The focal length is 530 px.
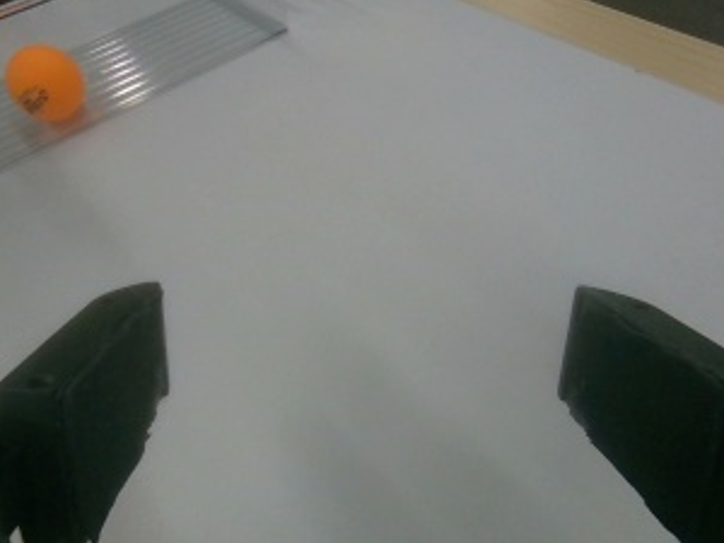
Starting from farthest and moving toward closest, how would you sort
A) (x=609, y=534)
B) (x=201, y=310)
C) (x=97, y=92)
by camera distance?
(x=97, y=92), (x=201, y=310), (x=609, y=534)

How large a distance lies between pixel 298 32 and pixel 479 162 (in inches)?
6.60

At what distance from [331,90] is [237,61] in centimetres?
7.1

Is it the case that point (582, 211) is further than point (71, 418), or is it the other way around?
point (582, 211)

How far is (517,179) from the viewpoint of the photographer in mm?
266

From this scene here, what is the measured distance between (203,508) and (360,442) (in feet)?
0.190

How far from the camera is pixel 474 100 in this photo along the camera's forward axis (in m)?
0.306

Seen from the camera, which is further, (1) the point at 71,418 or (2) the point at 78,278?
(2) the point at 78,278

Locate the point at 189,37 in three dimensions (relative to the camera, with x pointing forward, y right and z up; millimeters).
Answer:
(349, -118, 160)

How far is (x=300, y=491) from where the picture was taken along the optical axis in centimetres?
17.6

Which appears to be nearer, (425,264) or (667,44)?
(425,264)

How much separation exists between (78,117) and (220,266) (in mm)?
154

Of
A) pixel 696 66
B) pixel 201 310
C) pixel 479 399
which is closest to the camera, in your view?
pixel 479 399

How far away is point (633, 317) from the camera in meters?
0.084

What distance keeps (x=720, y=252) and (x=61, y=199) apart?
31.1 centimetres

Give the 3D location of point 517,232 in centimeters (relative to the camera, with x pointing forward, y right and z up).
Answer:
(24.5, 7.0, 1.7)

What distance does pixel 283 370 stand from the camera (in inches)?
7.98

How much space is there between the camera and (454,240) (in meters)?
0.242

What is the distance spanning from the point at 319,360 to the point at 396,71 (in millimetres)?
201

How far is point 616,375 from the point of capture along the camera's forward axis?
86 millimetres

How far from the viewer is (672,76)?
1.145ft

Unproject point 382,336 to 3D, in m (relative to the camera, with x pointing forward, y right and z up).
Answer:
(0.212, 0.008, -0.026)

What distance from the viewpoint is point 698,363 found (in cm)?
7.3
